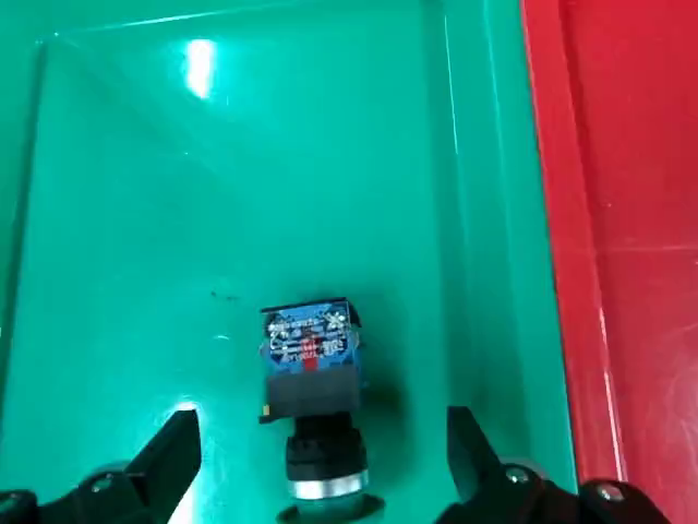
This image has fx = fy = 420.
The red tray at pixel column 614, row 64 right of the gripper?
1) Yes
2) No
1
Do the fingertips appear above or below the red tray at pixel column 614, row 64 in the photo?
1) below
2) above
1
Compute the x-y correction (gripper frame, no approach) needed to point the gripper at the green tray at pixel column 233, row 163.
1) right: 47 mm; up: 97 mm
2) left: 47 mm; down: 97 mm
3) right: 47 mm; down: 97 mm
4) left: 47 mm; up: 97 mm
4
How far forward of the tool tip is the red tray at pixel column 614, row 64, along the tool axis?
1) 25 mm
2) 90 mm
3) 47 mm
3
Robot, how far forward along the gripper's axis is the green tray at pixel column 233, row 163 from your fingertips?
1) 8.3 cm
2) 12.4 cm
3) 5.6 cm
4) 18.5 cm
3
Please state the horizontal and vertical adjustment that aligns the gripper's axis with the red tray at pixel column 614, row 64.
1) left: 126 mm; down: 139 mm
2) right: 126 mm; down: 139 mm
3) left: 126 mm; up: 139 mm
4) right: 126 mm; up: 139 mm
4
